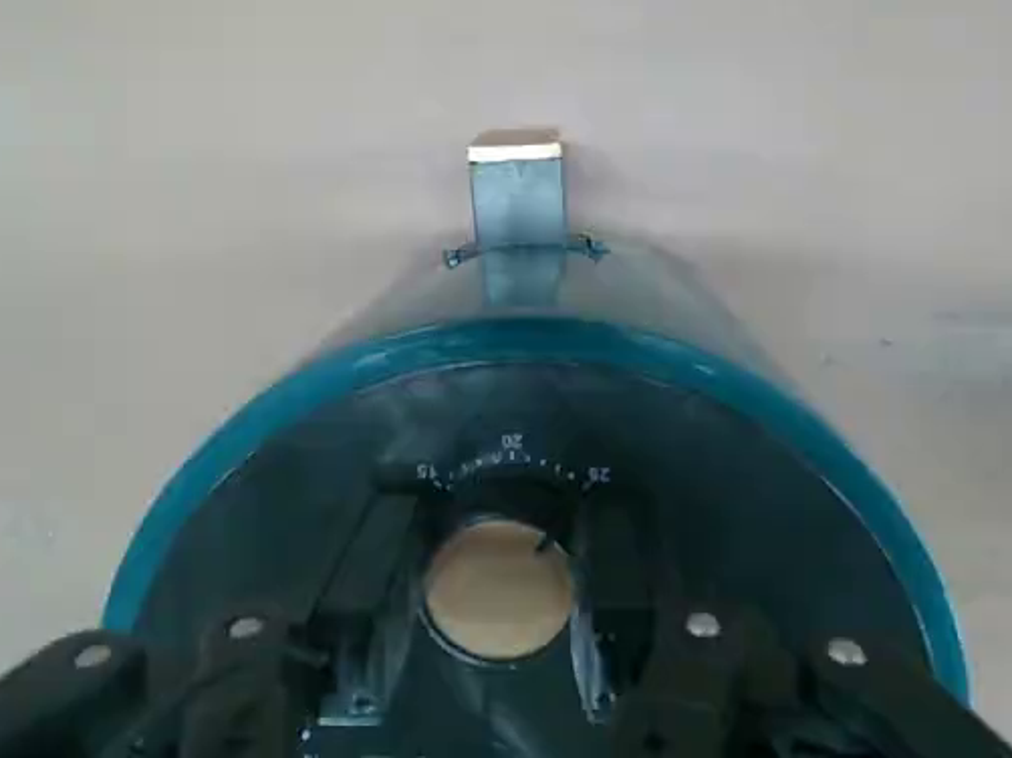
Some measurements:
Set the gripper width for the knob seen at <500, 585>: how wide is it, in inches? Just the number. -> 1.2
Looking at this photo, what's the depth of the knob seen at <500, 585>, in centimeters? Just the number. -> 15.5
